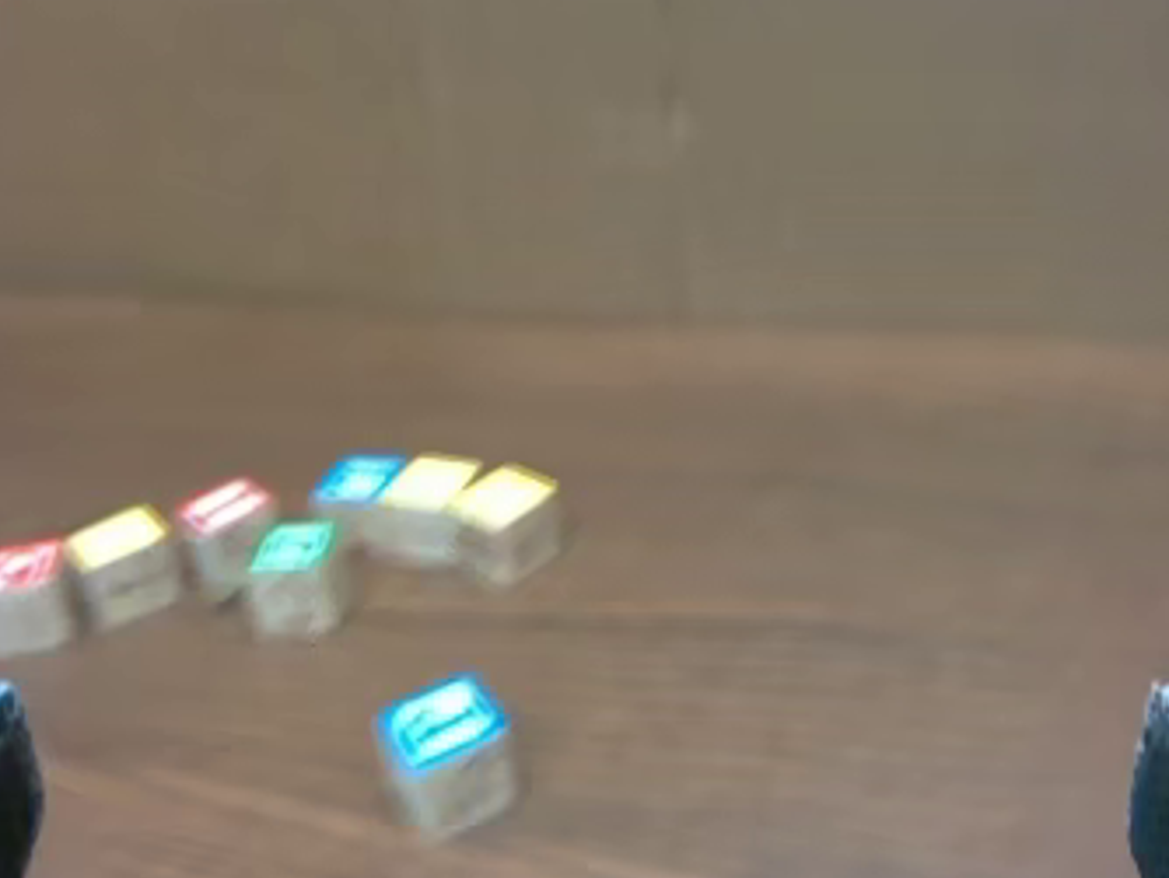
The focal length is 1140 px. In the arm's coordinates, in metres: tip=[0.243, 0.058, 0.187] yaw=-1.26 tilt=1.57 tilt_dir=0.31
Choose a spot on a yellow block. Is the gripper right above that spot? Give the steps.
Yellow block: pixel (134, 529)
Spot straight below the gripper: below the picture
Gap right in the picture ≈ -0.194 m
Gap up in the picture ≈ 0.302 m
Picture right, in the arm's axes = (cos(yaw), sin(yaw)) = (cos(-1.26), sin(-1.26)) = (0.306, -0.952)
Picture up, in the arm's axes = (-sin(yaw), cos(yaw)) = (0.952, 0.306)
Move = gap right * picture right + gap up * picture up = -0.194 * (0.306, -0.952) + 0.302 * (0.952, 0.306) = (0.228, 0.277) m
Target = tip + move = (0.243, 0.058) + (0.228, 0.277) = (0.471, 0.335) m
Distance to move = sqrt(0.228^2 + 0.277^2) = 0.359 m
Lined up (within 0.02 m)? 0.359 >= 0.02, so no
